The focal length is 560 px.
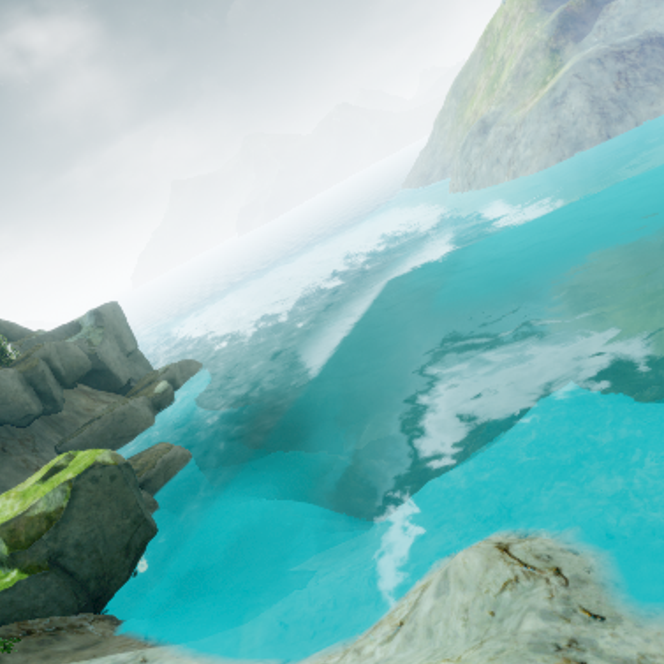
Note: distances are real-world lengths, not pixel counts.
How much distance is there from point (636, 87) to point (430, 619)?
37091 mm

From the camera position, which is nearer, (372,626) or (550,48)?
(372,626)

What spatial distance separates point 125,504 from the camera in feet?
41.8

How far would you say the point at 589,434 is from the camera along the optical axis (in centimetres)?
988

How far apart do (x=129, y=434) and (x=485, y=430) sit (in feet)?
50.5

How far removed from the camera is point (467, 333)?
1279 inches

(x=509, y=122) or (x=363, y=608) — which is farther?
(x=509, y=122)

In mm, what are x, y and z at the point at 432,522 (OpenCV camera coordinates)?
(1884, 3560, 9991)

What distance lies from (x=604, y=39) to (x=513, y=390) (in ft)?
88.4

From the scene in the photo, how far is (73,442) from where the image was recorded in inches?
966

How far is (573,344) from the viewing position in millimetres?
27244

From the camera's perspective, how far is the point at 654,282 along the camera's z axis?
25933mm

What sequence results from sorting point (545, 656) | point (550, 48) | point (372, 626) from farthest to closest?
point (550, 48), point (372, 626), point (545, 656)

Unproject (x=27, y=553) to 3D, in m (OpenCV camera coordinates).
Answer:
(-6.02, 4.48, 11.42)

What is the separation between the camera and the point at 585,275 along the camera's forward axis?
1169 inches

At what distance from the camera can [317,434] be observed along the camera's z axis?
3463 cm

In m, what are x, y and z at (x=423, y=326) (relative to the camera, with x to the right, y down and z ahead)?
(6.10, -0.20, 36.74)

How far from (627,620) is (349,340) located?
38.9 meters

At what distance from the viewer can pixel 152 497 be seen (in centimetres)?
1639

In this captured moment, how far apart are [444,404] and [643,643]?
85.5ft

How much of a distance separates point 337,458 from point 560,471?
51.5 feet

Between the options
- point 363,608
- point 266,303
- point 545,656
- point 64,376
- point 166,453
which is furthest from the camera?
point 266,303

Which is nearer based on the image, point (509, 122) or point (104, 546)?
point (104, 546)
